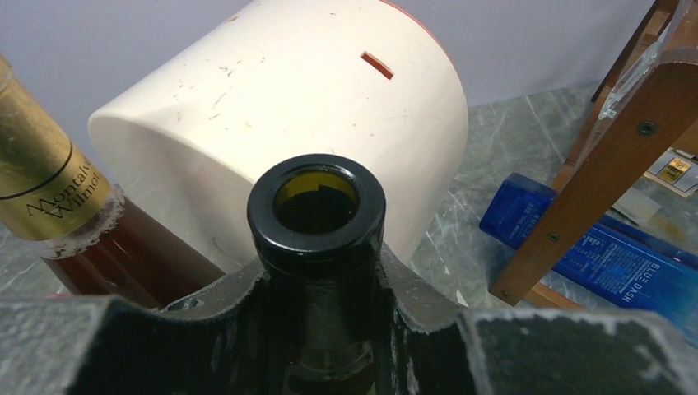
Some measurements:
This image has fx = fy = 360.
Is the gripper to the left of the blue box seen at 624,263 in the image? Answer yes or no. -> Yes
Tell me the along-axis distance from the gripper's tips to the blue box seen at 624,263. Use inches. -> 2.8 inches or so.
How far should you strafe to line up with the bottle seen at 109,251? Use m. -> My estimate is 0.080 meters to the left.
